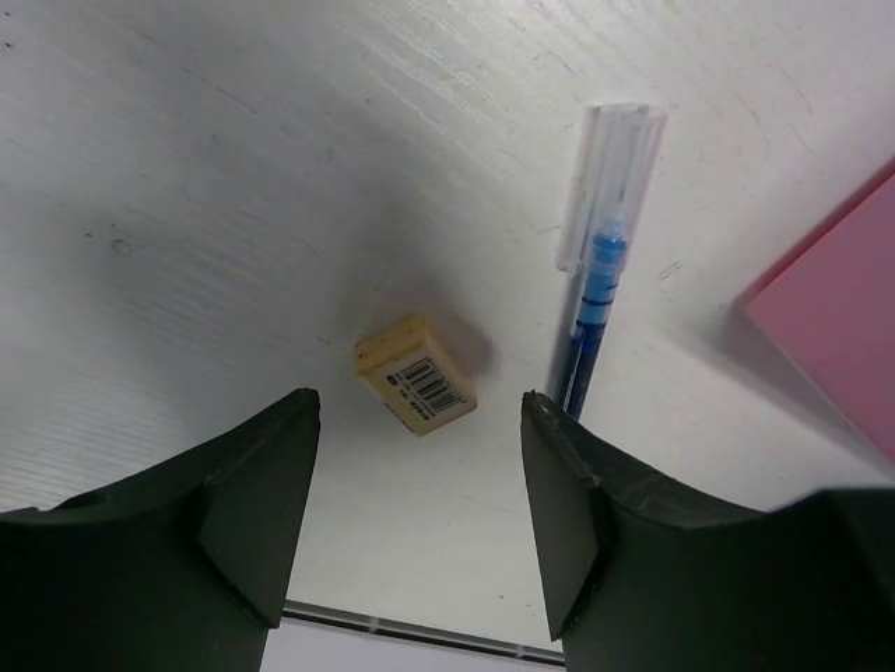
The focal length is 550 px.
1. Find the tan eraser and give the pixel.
(414, 373)
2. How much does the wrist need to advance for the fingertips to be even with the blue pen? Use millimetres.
22
